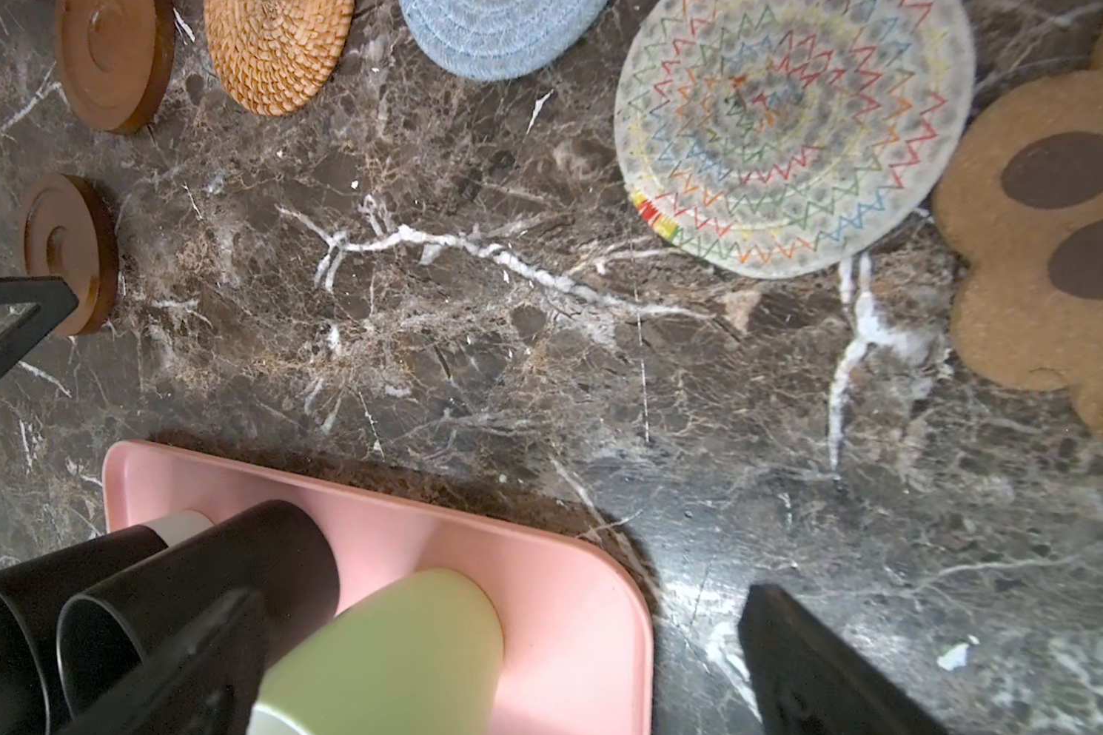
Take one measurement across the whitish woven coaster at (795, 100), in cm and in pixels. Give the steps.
Physical size ≈ 10.6 cm
Edge pixels: (643, 22), (945, 167)
Size in the image = √((945 - 643)² + (167 - 22)²) = 335 px
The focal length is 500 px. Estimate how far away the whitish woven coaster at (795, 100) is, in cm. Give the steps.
Depth = focal length × physical size / size in the image = 500 × 10.6 / 335 = 15.8 cm
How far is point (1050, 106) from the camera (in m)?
0.140
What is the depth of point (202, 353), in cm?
31.6
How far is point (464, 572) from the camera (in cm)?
24.2
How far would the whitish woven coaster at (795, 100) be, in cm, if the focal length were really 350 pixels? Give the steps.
Depth = focal length × physical size / size in the image = 350 × 10.6 / 335 = 11.1 cm
